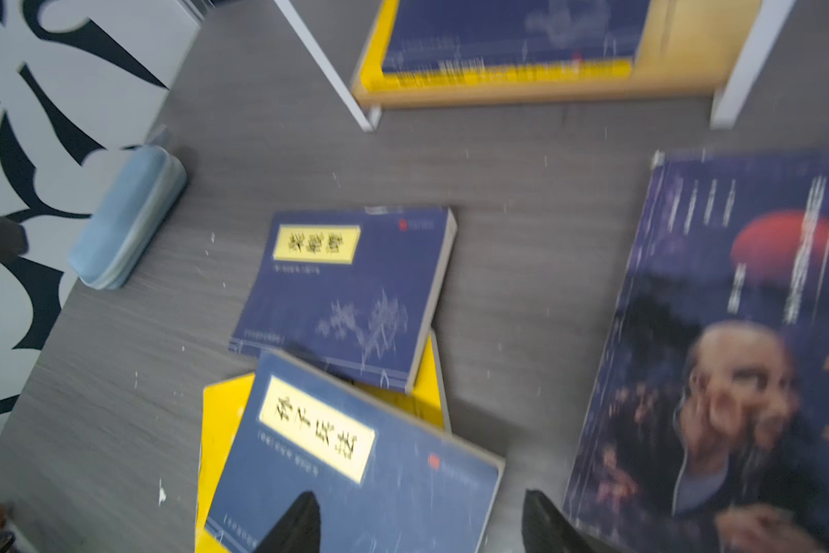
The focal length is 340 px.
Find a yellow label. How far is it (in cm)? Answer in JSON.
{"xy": [329, 434], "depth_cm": 22.8}
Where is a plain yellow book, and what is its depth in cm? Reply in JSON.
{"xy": [226, 395], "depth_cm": 29.2}
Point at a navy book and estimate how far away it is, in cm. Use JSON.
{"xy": [346, 289], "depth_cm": 27.7}
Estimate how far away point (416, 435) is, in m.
0.205
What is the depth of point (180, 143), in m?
0.481
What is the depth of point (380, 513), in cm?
20.6
